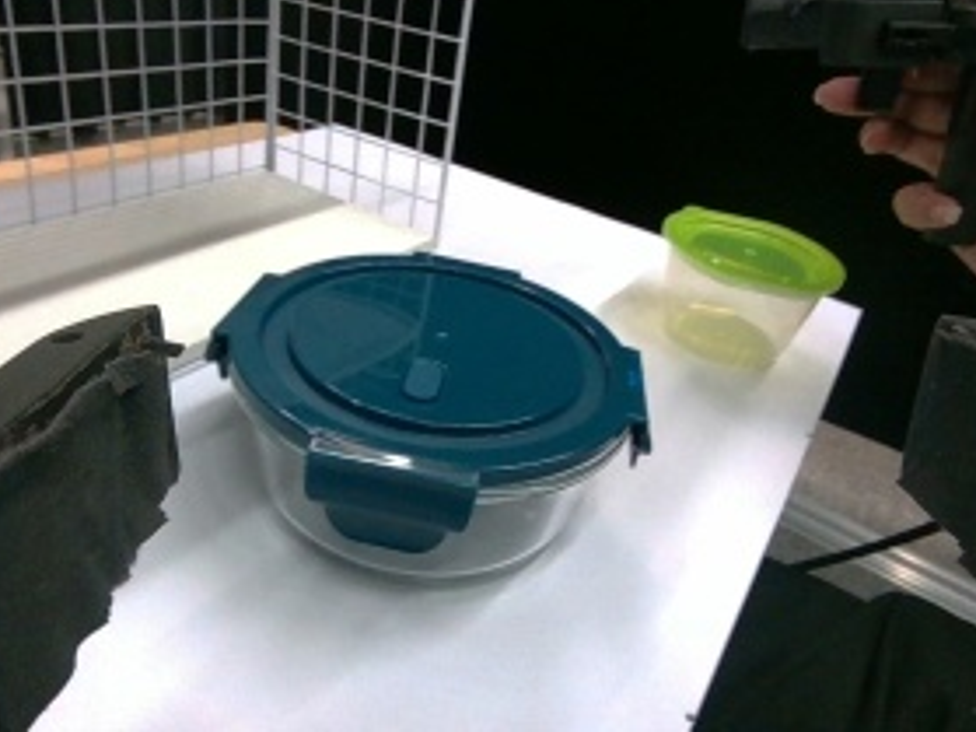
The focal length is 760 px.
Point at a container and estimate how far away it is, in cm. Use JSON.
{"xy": [439, 390], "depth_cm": 25.4}
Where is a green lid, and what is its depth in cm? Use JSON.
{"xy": [760, 246], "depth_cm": 45.9}
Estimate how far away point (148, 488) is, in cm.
8.7
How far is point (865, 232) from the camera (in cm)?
111.9
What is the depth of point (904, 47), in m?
0.307
